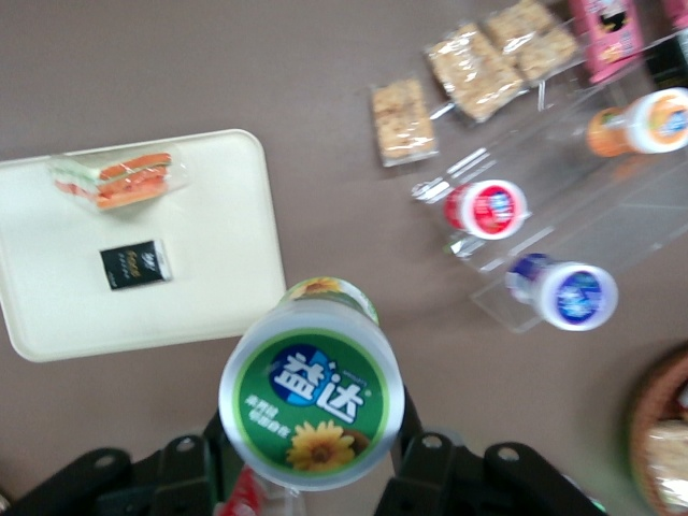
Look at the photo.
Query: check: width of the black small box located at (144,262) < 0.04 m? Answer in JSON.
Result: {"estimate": false}
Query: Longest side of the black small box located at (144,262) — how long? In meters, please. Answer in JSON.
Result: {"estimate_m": 0.076}
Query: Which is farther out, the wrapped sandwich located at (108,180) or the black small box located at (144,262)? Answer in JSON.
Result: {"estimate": "black small box"}
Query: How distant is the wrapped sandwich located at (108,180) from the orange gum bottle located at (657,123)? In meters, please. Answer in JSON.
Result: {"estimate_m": 0.546}
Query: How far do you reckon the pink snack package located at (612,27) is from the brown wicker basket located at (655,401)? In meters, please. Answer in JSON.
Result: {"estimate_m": 0.466}
